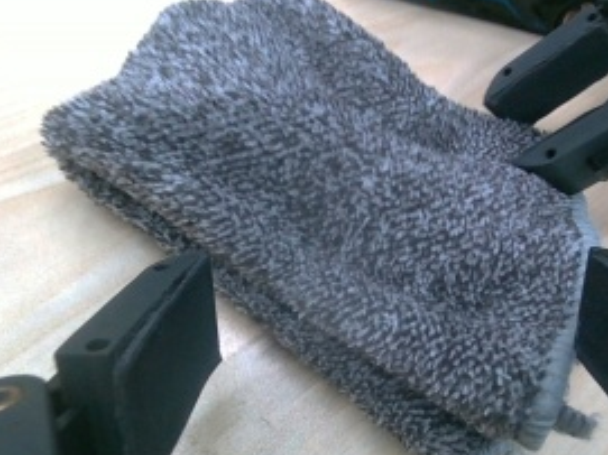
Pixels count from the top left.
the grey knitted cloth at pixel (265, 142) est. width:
11.4 cm
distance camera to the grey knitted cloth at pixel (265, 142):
10.1 cm
